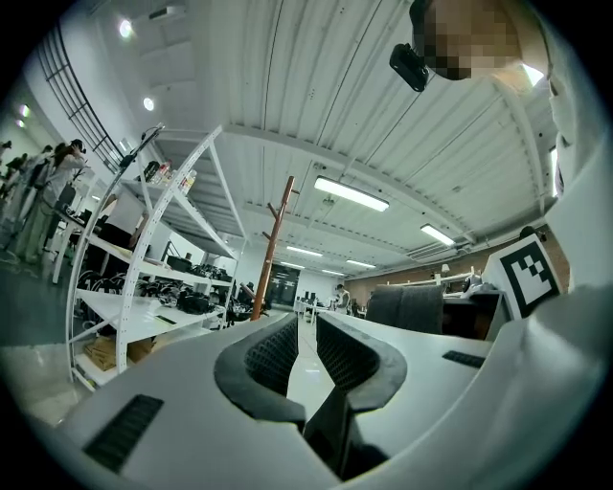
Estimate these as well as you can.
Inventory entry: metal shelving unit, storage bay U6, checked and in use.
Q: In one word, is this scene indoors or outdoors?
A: Indoors
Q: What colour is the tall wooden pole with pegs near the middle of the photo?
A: Reddish brown
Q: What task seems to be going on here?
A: Someone seems to be holding or moving a gripper with its jaws open in a large workspace, without grasping anything yet.
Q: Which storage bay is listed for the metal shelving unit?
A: The metal shelving unit is listed in storage bay U6.
Q: Who's farther from the camera here, pixel (177, 241) or the coat rack at pixel (272, 239)? Return JSON.
A: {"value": "pixel (177, 241)"}
